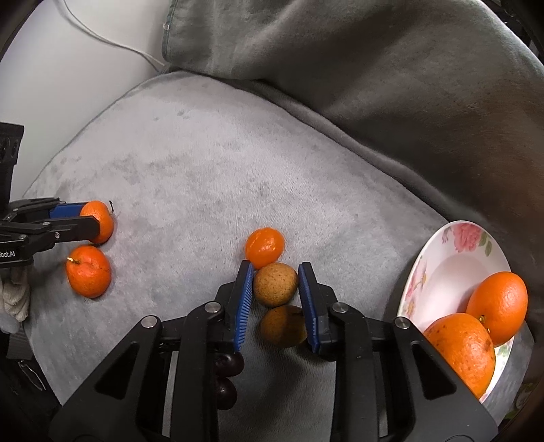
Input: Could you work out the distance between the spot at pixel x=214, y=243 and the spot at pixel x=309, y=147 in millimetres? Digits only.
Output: 123
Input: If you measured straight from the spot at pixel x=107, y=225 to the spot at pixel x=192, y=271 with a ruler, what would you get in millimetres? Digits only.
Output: 87
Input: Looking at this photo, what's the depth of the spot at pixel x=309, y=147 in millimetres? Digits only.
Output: 190
